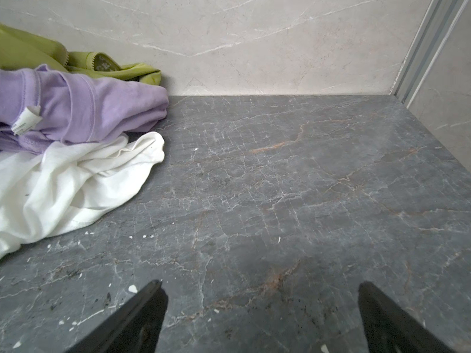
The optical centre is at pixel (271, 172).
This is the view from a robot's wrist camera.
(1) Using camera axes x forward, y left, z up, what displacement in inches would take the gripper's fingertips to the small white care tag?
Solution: (3.6, 8.5, 4.0)
